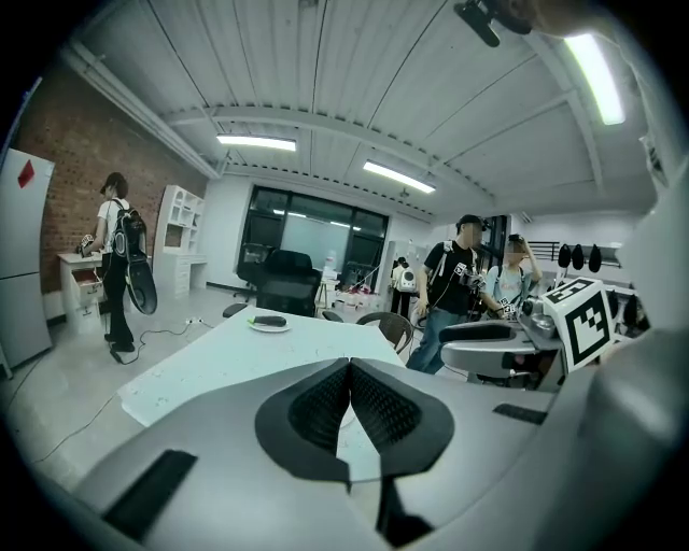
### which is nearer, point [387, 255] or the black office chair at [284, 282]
black office chair at [284, 282]

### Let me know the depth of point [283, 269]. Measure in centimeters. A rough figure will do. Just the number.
119

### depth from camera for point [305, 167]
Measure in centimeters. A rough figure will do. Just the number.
296

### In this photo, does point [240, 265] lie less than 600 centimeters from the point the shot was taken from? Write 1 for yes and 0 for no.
1

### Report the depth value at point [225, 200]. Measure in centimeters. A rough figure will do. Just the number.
305

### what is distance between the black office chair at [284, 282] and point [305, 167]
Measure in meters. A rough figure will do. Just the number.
2.96

